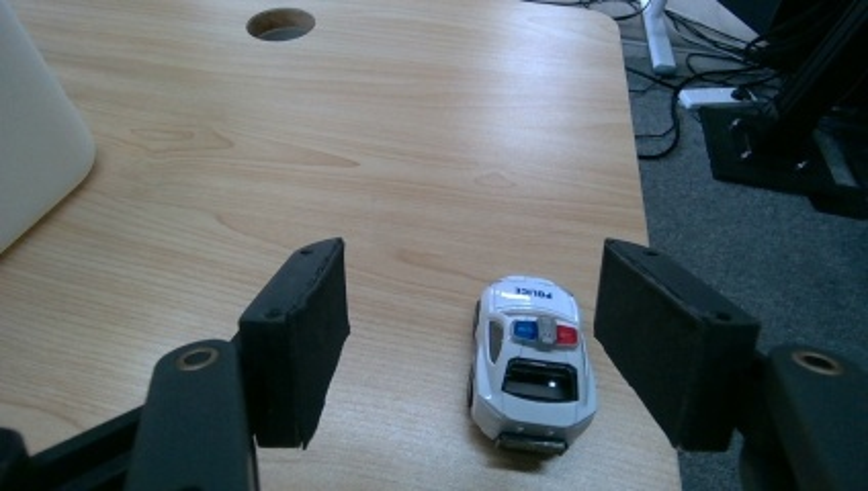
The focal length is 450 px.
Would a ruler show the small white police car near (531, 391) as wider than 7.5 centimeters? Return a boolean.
False
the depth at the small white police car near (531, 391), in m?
The range from the camera to the small white police car near (531, 391) is 0.143 meters.
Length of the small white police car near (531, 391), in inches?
Lengthwise, the small white police car near (531, 391) comes in at around 2.5 inches.
